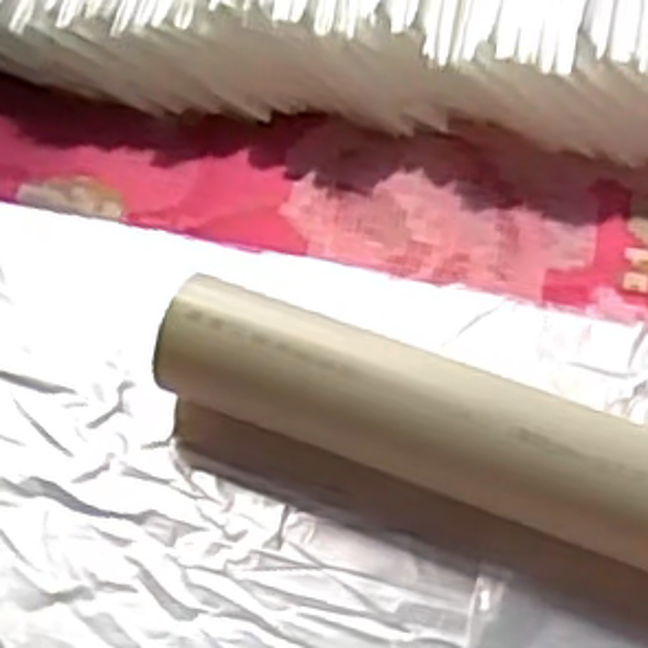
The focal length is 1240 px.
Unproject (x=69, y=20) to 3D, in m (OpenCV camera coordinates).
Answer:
(-0.091, -0.107, 0.453)

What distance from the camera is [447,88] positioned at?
0.44m

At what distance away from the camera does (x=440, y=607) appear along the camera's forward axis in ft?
1.17

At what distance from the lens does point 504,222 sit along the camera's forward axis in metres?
0.44

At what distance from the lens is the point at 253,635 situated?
0.36 metres

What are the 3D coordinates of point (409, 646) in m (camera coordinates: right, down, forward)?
(0.025, 0.093, 0.351)

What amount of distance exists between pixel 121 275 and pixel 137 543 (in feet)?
0.33

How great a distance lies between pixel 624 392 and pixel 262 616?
139 millimetres

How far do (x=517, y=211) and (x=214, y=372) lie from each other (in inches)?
5.33

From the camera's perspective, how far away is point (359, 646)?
13.88 inches

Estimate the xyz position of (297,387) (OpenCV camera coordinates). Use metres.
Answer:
(-0.008, 0.019, 0.363)

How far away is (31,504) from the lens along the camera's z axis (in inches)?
15.02

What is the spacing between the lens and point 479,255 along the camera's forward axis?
1.418 ft

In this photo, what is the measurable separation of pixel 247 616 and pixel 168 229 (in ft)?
0.49

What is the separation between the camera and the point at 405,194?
0.45 meters

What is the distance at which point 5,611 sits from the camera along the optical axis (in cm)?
35.9

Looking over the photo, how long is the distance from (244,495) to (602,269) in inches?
5.78
